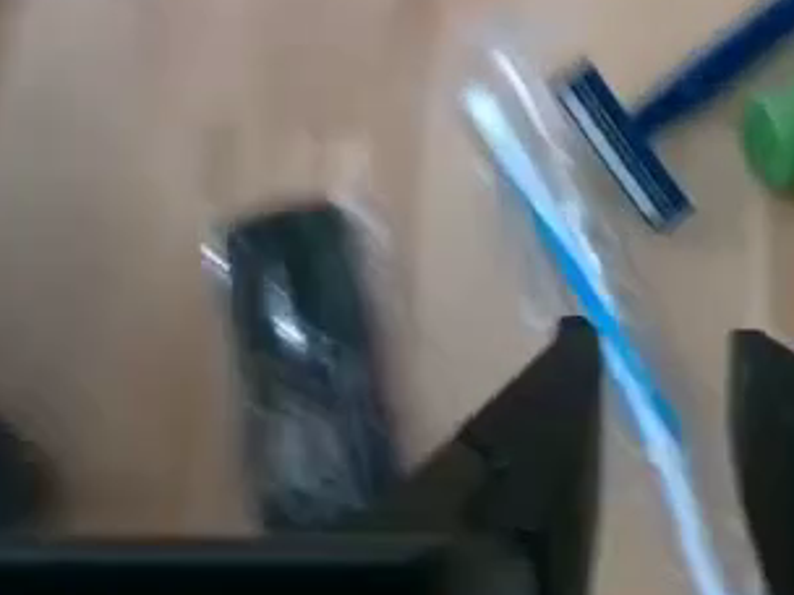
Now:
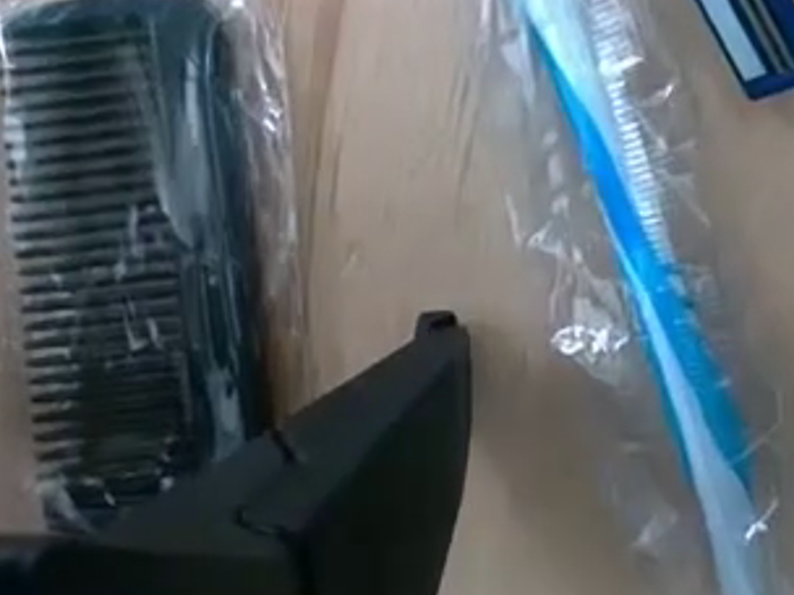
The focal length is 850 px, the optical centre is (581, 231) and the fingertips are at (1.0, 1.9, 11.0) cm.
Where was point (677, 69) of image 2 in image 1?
[612, 219]
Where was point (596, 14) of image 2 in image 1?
[563, 193]
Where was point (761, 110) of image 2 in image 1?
[662, 237]
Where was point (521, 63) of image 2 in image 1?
[522, 226]
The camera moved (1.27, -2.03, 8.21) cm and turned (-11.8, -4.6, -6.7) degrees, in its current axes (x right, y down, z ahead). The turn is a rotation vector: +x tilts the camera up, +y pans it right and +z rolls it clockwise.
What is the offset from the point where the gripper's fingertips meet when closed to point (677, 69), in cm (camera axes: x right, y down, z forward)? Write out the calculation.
Match in image 1: (612, 219)
Lens distortion: small
Corrected for the turn = (612, 219) rotated by (11.8, 4.6, 6.7) degrees = (694, 48)
Disparity in y = 48 − 69 = -21 px
Pixels from centre = 48 − 231 = -183 px
Depth = (focal length × move down − pixels from centre × move ahead) / disparity = (850 × (-2.03) − (-183) × 8.21) / (-21) = (-1725.5 − (-1502.43)) / (-21) = -223.07 / (-21) = 10.6 cm
Right of the camera = (x − centre x) × depth / focal length = (677 − 581) × 10.6 / 850 = 1.2 cm
Down from the camera = (y − centre y) × depth / focal length = (69 − 231) × 10.6 / 850 = -2.0 cm
From the fingertips = (right, down, depth) − fingertips = (1.2, -2.0, 10.6) − (1.0, 1.9, 11.0) = (0.2, -3.9, -0.4) cm
Is that point where the fingertips would close? no
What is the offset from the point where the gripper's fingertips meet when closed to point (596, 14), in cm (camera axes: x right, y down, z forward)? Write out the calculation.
Match in image 1: (563, 193)
Lens distortion: small
Corrected for the turn = (563, 193) rotated by (11.8, 4.6, 6.7) degrees = (647, 16)
Disparity in x = 647 − 596 = 51 px
Pixels from centre = 647 − 581 = 66 px
Depth = (focal length × move right − pixels from centre × move ahead) / disparity = (850 × 1.27 − 66 × 8.21) / 51 = (1079.5 − 541.86) / 51 = 537.64 / 51 = 10.5 cm
Right of the camera = (x − centre x) × depth / focal length = (596 − 581) × 10.5 / 850 = 0.2 cm
Down from the camera = (y − centre y) × depth / focal length = (14 − 231) × 10.5 / 850 = -2.7 cm
From the fingertips = (right, down, depth) − fingertips = (0.2, -2.7, 10.5) − (1.0, 1.9, 11.0) = (-0.8, -4.6, -0.5) cm
Is that point where the fingertips would close? no
